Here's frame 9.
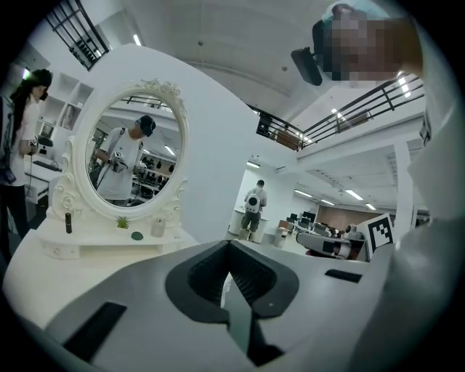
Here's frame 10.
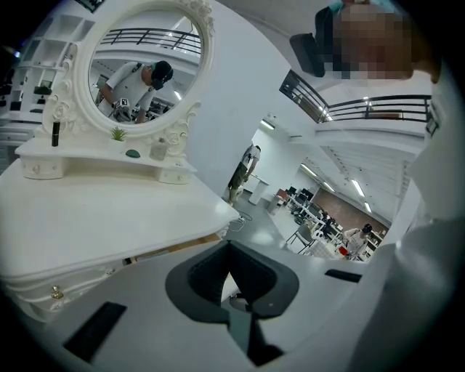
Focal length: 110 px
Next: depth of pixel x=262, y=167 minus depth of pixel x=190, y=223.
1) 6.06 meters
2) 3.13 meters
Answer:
2)
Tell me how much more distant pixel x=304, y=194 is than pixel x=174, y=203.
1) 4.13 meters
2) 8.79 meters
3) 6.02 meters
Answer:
1)
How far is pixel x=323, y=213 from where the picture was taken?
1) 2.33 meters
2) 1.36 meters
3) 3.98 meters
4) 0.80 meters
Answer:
3)
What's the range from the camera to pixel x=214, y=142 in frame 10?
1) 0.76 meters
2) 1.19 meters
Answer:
1)
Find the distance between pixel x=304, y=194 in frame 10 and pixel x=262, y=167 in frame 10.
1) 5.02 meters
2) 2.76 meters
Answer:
2)
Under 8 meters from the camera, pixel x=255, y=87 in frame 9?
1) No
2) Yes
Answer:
2)
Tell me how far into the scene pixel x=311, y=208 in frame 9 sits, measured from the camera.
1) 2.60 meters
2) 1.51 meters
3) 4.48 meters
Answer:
3)
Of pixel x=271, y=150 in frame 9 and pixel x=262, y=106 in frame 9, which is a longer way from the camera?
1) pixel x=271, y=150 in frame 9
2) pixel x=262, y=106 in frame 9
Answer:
2)
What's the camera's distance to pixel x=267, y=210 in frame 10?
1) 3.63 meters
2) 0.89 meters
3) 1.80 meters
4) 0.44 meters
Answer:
1)
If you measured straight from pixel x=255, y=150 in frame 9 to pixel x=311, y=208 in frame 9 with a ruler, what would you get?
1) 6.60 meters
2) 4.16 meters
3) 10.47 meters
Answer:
2)
